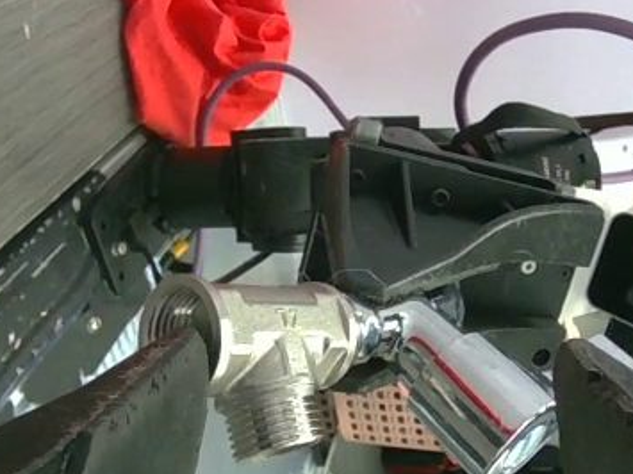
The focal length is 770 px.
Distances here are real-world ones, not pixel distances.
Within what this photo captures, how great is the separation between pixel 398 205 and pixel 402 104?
618 mm

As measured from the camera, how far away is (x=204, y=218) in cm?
58.7

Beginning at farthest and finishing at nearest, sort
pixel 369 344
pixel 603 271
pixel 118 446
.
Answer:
1. pixel 603 271
2. pixel 369 344
3. pixel 118 446

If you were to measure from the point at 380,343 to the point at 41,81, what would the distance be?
360 mm

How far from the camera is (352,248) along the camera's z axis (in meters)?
0.212

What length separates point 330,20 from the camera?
816 mm

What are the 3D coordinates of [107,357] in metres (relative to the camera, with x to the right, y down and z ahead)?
(-0.141, 0.083, 0.540)

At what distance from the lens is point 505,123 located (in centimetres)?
36.5

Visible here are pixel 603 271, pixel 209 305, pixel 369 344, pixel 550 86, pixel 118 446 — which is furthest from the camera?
pixel 550 86

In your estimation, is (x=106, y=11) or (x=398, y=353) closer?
(x=398, y=353)

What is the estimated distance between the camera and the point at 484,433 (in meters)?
0.186

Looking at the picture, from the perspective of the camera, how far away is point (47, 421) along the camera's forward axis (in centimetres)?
9.9

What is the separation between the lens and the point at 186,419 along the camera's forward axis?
13.5cm

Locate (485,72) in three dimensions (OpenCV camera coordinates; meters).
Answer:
(0.180, -0.174, 0.805)

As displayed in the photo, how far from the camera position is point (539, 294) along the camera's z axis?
285 mm

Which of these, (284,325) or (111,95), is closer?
(284,325)

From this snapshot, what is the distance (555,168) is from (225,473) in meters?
0.492

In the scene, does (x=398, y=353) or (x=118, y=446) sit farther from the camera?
(x=398, y=353)

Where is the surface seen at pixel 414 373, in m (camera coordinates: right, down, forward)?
(0.026, 0.036, 0.203)

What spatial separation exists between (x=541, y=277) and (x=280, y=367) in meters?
0.154

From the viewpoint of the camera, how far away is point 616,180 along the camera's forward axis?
0.490 m

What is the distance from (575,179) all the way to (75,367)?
1.090 feet

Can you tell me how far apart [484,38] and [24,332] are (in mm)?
539
